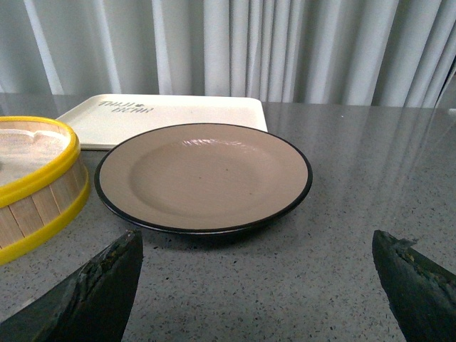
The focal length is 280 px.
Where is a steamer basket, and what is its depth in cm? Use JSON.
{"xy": [32, 179], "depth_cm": 23.9}
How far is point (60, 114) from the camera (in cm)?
59.3
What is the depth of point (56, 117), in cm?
57.6
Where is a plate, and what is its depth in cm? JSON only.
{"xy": [203, 174], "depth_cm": 33.9}
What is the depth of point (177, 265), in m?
0.24
